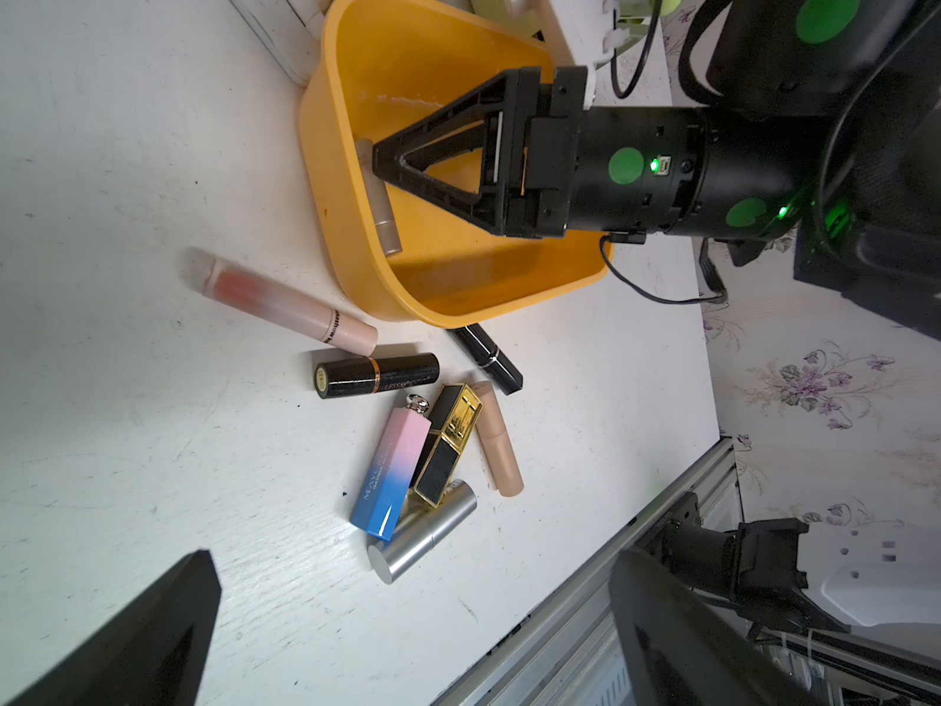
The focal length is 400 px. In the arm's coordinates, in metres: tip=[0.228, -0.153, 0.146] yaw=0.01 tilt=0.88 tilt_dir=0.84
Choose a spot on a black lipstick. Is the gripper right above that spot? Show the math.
Black lipstick: at (376, 375)
Going straight down, the gripper lands at: (256, 486)
Error right in the picture: about 0.058 m
Error up in the picture: about 0.053 m
Picture right, in the arm's axes = (cos(yaw), sin(yaw)) = (cos(0.01), sin(0.01)) = (1.000, 0.010)
Picture up, in the arm's axes = (-sin(yaw), cos(yaw)) = (-0.010, 1.000)
Move = error right * picture right + error up * picture up = 0.058 * (1.000, 0.010) + 0.053 * (-0.010, 1.000) = (0.057, 0.054) m
New position = tip + move = (0.228, -0.153) + (0.057, 0.054) = (0.285, -0.099) m
Length of the move = sqrt(0.057^2 + 0.054^2) = 0.079 m
Lined up (within 0.02 m)? 0.079 >= 0.02, so no
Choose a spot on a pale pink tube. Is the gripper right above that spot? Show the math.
Pale pink tube: at (291, 302)
Going straight down, the gripper lands at: (256, 486)
Error right in the picture: about 0.008 m
Error up in the picture: about 0.087 m
Picture right, in the arm's axes = (cos(yaw), sin(yaw)) = (cos(0.01), sin(0.01)) = (1.000, 0.010)
Picture up, in the arm's axes = (-sin(yaw), cos(yaw)) = (-0.010, 1.000)
Move = error right * picture right + error up * picture up = 0.008 * (1.000, 0.010) + 0.087 * (-0.010, 1.000) = (0.007, 0.087) m
New position = tip + move = (0.228, -0.153) + (0.007, 0.087) = (0.235, -0.066) m
Length of the move = sqrt(0.007^2 + 0.087^2) = 0.087 m
Lined up (within 0.02 m)? 0.087 >= 0.02, so no
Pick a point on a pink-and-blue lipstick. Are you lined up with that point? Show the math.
Pink-and-blue lipstick: at (391, 470)
Going straight down, the gripper lands at: (256, 486)
Error right in the picture: about 0.068 m
Error up in the picture: about 0.003 m
Picture right, in the arm's axes = (cos(yaw), sin(yaw)) = (cos(0.01), sin(0.01)) = (1.000, 0.010)
Picture up, in the arm's axes = (-sin(yaw), cos(yaw)) = (-0.010, 1.000)
Move = error right * picture right + error up * picture up = 0.068 * (1.000, 0.010) + 0.003 * (-0.010, 1.000) = (0.068, 0.004) m
New position = tip + move = (0.228, -0.153) + (0.068, 0.004) = (0.296, -0.149) m
Length of the move = sqrt(0.068^2 + 0.004^2) = 0.068 m
Lined up (within 0.02 m)? 0.068 >= 0.02, so no
